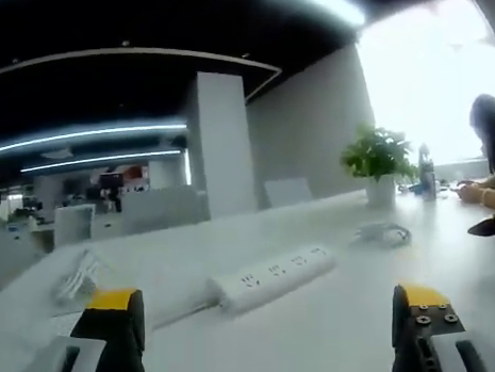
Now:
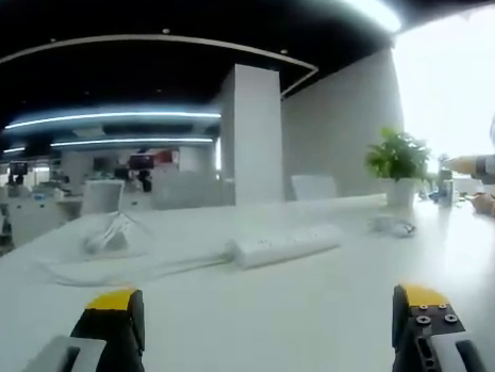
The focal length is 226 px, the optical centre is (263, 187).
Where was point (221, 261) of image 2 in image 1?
[207, 305]
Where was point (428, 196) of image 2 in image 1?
[408, 189]
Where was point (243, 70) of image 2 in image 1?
[205, 78]
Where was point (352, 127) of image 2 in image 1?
[321, 126]
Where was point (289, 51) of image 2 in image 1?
[251, 55]
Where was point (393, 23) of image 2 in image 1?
[356, 18]
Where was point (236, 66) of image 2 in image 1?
[199, 74]
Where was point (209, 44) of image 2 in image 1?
[170, 53]
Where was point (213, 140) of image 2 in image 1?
[181, 151]
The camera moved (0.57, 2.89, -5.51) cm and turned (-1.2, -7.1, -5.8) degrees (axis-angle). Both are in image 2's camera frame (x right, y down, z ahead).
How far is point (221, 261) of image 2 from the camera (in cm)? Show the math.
In image 1: (207, 305)
Lens distortion: too large to triangulate
Depth: about 33.5 cm
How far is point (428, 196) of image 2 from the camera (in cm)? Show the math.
In image 1: (408, 189)
Lens distortion: too large to triangulate
Depth: about 106.2 cm
